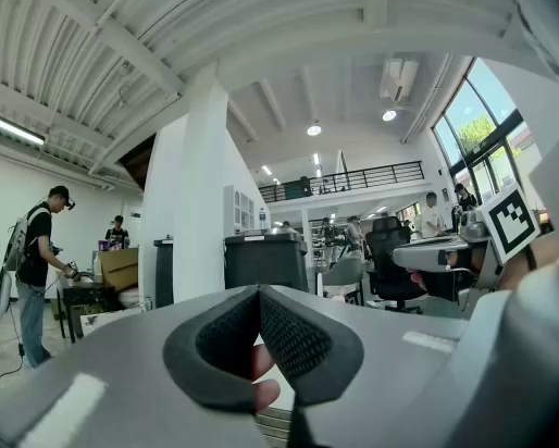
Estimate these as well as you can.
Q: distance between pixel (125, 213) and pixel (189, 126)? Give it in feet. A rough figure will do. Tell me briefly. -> About 12 feet apart.
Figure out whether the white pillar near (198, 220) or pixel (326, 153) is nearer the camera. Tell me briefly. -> The closer one is the white pillar near (198, 220).
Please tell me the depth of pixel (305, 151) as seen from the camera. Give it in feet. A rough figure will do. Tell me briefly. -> I'd say 21 feet.
